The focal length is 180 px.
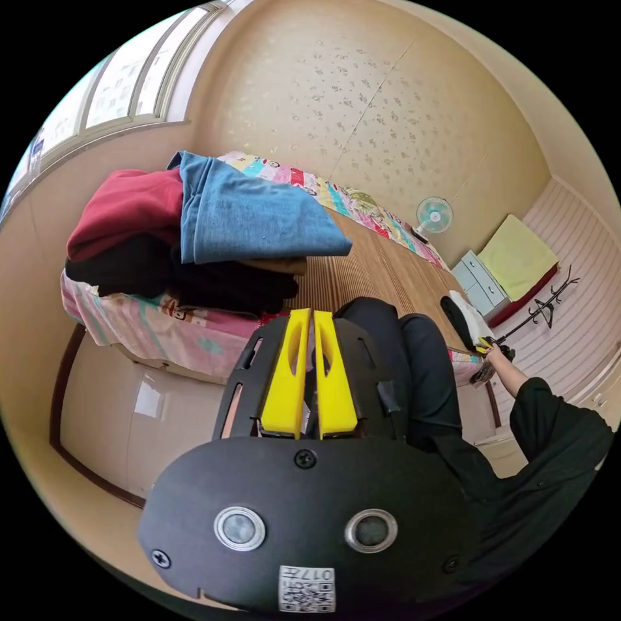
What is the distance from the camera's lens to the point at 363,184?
7.733 feet

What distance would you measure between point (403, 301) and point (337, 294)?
0.56m

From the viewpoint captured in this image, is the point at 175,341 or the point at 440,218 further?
the point at 440,218

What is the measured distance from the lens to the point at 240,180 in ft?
1.55

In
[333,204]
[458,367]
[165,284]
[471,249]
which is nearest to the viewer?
[165,284]

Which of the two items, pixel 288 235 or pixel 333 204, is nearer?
pixel 288 235

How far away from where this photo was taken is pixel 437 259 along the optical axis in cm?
228.4

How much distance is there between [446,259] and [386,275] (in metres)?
3.38

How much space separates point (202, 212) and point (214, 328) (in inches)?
15.53

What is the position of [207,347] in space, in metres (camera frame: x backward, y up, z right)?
(-0.671, -0.148, -0.419)

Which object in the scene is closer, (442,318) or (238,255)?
(238,255)

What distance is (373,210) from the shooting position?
209.1cm

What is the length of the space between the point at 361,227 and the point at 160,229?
1663mm

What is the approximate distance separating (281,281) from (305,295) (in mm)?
212

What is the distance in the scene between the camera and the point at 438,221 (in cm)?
223.7

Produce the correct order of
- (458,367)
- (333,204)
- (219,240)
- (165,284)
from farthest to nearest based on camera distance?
(333,204) → (458,367) → (165,284) → (219,240)

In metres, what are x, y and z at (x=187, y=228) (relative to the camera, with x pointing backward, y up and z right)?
(-0.330, 0.182, -0.272)

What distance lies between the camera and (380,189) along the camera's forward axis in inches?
94.81

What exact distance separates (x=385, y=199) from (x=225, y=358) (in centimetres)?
311.8

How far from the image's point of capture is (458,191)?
7.127 ft

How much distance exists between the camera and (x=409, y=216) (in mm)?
2717

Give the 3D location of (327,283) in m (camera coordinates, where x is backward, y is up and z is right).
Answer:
(-0.890, 0.134, 0.083)

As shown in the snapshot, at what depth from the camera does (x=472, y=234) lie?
276.6cm
